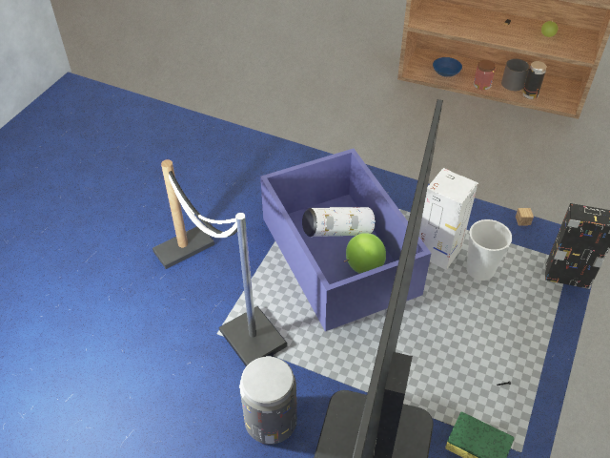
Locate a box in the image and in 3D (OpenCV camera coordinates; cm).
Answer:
[579,246], at (48.6, 3.1, 122.3)

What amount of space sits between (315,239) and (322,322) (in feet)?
0.680

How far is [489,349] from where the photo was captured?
1.208 m

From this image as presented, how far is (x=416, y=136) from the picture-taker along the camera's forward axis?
2.639 meters

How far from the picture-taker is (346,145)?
2606 millimetres

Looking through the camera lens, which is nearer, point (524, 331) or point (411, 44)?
point (524, 331)

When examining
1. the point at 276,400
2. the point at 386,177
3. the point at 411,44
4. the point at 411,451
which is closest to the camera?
the point at 276,400

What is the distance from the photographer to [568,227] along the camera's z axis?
1.198 m

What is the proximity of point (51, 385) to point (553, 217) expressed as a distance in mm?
1767

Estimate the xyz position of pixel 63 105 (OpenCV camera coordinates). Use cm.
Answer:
(-58.4, -29.8, 167.4)

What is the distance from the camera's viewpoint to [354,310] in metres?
1.224

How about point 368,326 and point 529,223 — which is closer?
point 368,326

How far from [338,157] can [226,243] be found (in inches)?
11.04

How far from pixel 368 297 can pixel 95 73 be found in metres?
2.117

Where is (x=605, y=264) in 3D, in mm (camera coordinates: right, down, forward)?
(962, 114, 2215)

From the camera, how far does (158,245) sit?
1351 mm

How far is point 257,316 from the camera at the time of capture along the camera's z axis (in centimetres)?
123.8

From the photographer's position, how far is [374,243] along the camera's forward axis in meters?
1.269
